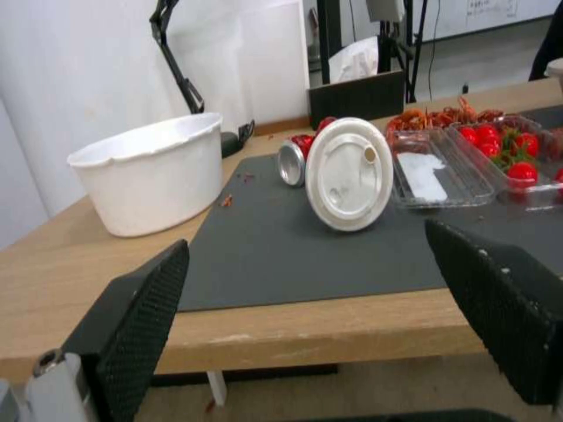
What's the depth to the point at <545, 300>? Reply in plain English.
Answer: The camera's distance to the point at <545, 300> comes out to 0.068 m.
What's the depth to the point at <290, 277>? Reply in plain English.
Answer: The camera's distance to the point at <290, 277> comes out to 0.271 m.
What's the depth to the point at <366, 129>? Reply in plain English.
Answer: The camera's distance to the point at <366, 129> comes out to 0.287 m.
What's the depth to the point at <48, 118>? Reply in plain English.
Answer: The camera's distance to the point at <48, 118> comes out to 0.887 m.
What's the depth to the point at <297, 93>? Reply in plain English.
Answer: The camera's distance to the point at <297, 93> comes out to 0.760 m.
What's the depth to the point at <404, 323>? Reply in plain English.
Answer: The camera's distance to the point at <404, 323> comes out to 0.205 m.
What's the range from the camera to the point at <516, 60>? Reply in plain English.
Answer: In camera coordinates, the point at <516, 60> has a depth of 2.487 m.
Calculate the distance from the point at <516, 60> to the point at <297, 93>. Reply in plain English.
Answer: Taking depth into account, the point at <516, 60> and the point at <297, 93> are 2.788 m apart.
